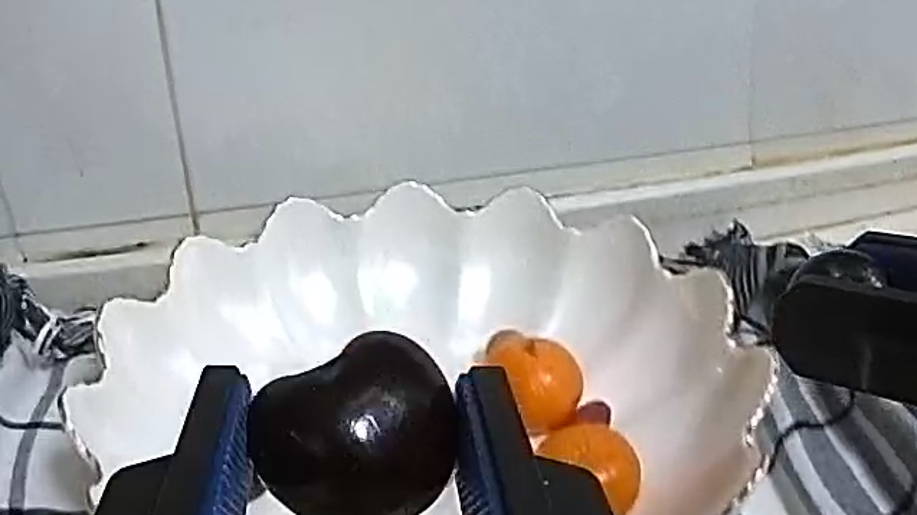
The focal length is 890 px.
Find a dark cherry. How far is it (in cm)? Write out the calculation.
Location: (357, 436)
Endpoints: (268, 489), (451, 392)
Size in pixels = √((451 - 268)² + (489 - 392)²) = 207 px
Physical size ≈ 2.8 cm
Distance from the camera = focal length · physical size / size in pixels = 890 · 2.8 / 207 = 12.0 cm
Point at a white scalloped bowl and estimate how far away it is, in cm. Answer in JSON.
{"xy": [421, 268], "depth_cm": 46.6}
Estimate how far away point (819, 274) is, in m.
0.151
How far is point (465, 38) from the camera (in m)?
0.467
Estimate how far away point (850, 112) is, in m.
0.516
